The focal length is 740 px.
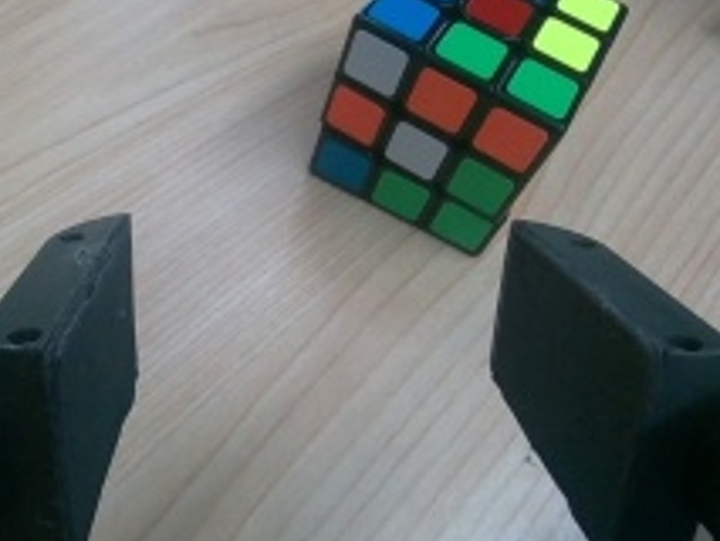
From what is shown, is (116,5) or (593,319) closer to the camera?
(593,319)

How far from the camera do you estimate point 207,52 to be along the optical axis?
0.768ft

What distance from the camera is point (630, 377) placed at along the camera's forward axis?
0.079 m

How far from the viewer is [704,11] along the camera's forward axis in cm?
31.4

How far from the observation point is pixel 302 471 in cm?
17.3

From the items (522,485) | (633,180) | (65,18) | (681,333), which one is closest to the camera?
(681,333)

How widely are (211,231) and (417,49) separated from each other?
0.239 feet

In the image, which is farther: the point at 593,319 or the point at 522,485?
the point at 522,485

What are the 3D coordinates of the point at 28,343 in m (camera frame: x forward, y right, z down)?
(0.070, -0.033, 0.007)

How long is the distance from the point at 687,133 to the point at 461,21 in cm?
12.6

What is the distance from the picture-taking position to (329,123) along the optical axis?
0.202 metres

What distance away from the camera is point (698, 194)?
0.257 meters

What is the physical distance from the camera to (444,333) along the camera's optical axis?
20.3cm

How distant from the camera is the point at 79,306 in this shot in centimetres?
7.7

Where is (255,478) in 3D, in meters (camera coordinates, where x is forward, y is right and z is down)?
(0.169, -0.025, 0.048)

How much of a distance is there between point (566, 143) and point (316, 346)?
0.118 metres

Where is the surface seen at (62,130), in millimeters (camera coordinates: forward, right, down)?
(204, -87, -41)

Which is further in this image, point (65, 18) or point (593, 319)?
point (65, 18)

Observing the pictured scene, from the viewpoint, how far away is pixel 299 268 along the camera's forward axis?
20.1 centimetres

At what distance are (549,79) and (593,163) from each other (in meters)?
0.080

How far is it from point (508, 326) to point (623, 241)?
0.144 metres

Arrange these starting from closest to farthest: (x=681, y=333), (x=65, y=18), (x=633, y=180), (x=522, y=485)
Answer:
(x=681, y=333)
(x=522, y=485)
(x=65, y=18)
(x=633, y=180)

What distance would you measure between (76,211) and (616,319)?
0.153 metres
